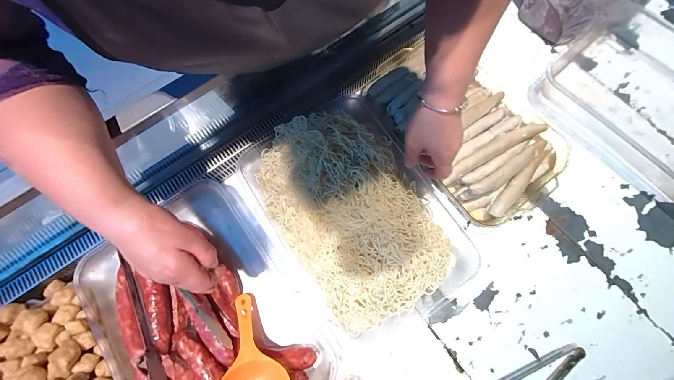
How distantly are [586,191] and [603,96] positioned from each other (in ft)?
0.711

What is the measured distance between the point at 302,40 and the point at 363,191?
286 millimetres

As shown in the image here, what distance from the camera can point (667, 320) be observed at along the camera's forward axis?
0.490m

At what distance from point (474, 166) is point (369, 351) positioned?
378 millimetres

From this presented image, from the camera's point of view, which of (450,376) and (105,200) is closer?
(105,200)

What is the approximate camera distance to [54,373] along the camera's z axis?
0.424 meters

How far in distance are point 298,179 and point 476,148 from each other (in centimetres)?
34.1

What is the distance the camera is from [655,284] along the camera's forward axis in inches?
20.02

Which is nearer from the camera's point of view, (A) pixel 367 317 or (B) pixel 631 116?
(A) pixel 367 317

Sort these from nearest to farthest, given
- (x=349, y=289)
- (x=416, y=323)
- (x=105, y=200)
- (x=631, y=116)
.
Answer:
(x=105, y=200) → (x=349, y=289) → (x=416, y=323) → (x=631, y=116)

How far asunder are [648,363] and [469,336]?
290 millimetres

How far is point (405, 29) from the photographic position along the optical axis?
613 millimetres

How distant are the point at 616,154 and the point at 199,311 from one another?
81.9cm

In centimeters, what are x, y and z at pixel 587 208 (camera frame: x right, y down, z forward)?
(48.0, 3.5, 54.8)

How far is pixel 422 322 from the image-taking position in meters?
0.506

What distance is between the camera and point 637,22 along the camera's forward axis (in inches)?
24.44

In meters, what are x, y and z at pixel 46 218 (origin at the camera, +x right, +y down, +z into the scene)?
(-0.536, 0.053, 0.529)

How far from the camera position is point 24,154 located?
0.269 metres

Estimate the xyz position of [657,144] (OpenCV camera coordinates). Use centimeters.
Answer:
(64.5, -9.2, 57.6)

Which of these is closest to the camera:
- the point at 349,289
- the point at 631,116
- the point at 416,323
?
the point at 349,289

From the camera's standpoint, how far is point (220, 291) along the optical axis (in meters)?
0.512

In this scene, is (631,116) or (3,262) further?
(631,116)

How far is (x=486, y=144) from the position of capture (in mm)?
536
